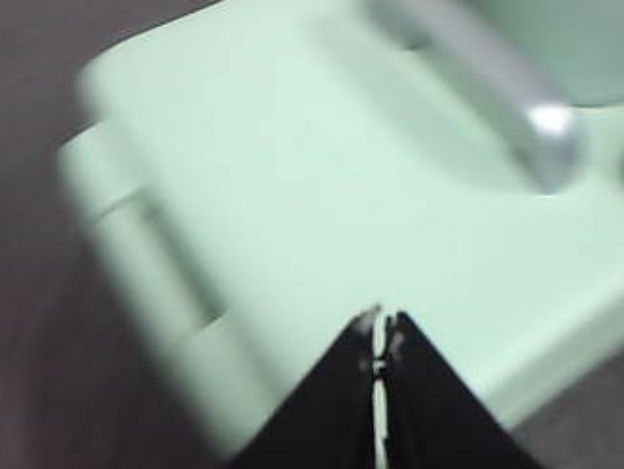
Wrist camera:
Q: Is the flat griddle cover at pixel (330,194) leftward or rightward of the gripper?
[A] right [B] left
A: B
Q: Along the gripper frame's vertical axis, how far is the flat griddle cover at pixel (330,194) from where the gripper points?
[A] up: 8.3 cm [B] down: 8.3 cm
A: B
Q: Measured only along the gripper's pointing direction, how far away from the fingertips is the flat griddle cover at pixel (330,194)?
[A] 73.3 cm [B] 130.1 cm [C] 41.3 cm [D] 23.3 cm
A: D
